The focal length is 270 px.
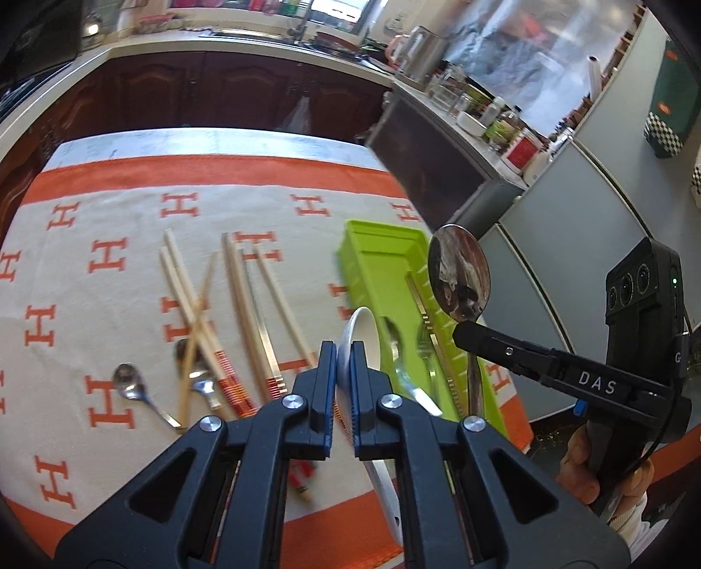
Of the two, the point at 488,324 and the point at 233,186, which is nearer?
the point at 233,186

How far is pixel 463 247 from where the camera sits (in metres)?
0.17

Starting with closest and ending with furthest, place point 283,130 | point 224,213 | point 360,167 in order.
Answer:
point 224,213, point 360,167, point 283,130

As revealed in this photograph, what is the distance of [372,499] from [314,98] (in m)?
1.11

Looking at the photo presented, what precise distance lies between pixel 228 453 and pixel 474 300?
164 mm

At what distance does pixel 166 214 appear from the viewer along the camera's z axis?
257mm

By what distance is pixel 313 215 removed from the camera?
34.7 cm

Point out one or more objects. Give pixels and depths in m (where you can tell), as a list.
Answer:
- grey cabinet (547, 244): 0.527 m
- green tray (376, 262): 0.340 m
- cluttered counter (350, 63): 0.789 m
- white ceramic spoon (362, 335)

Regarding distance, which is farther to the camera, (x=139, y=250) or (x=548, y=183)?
(x=548, y=183)

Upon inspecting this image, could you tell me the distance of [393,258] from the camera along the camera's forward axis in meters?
0.36

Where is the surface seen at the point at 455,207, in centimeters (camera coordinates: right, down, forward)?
(34.1, -20.5, 75.2)

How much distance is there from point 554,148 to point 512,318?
0.52 meters

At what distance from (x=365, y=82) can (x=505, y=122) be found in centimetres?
55.1

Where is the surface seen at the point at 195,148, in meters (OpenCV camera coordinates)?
(-0.234, -0.200, 0.344)

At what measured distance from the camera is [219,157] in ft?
1.14

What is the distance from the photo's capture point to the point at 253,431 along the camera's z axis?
0.06 m

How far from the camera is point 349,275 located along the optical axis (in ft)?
0.96

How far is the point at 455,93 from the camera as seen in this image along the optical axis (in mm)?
821
